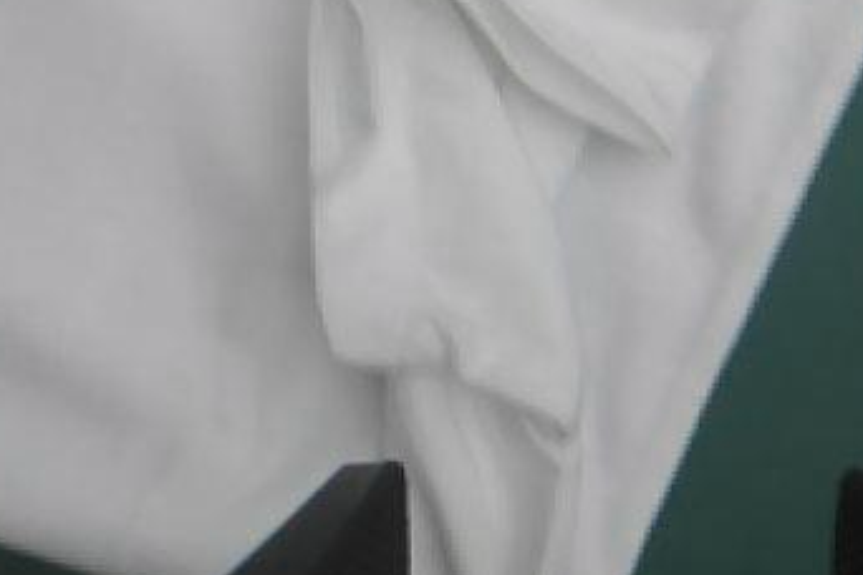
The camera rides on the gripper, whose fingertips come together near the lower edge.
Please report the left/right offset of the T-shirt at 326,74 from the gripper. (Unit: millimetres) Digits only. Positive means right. -64
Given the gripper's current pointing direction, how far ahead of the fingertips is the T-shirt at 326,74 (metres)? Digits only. 0.168
